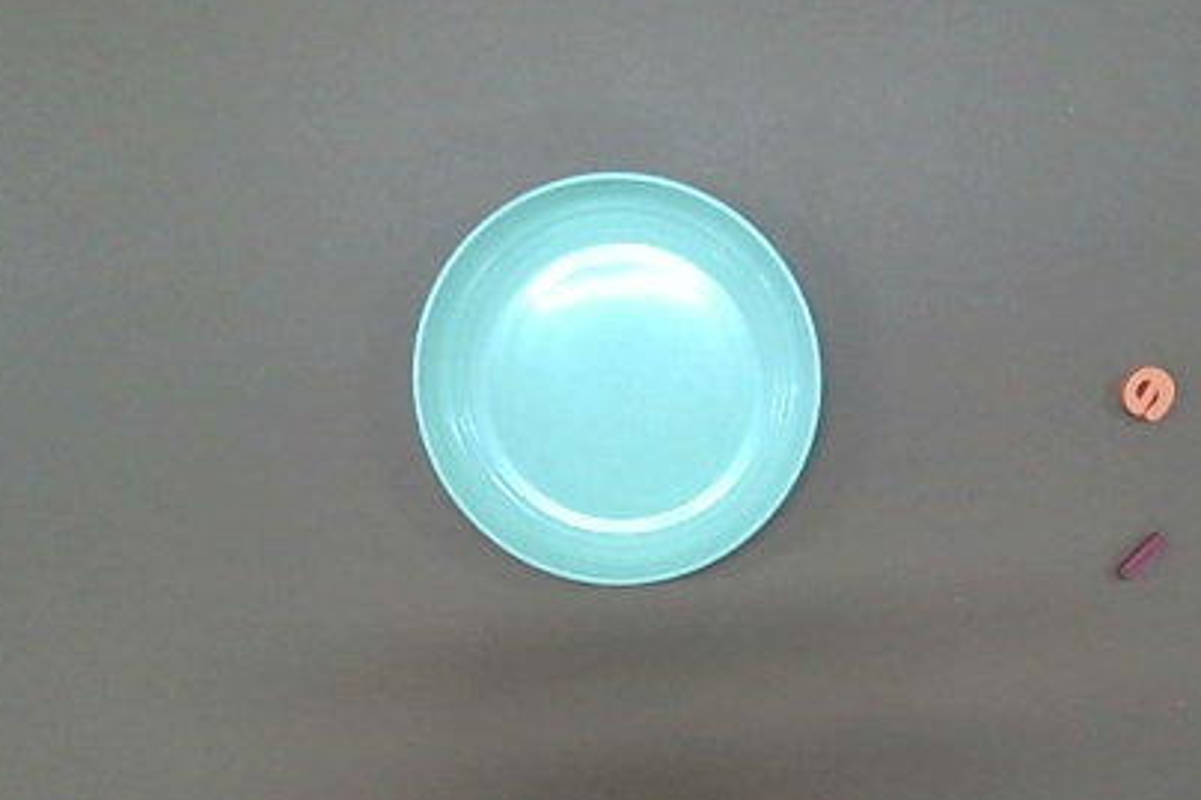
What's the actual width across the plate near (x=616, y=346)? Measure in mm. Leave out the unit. 196
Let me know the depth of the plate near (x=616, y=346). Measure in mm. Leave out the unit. 571
